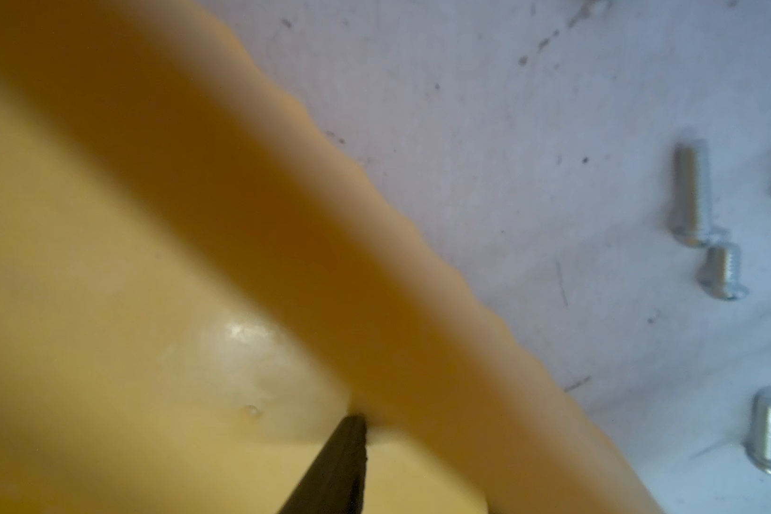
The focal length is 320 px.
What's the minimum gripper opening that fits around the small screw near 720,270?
1.2 centimeters
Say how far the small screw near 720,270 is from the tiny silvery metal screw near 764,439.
6.5 centimeters
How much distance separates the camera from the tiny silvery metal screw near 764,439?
10.7 centimeters
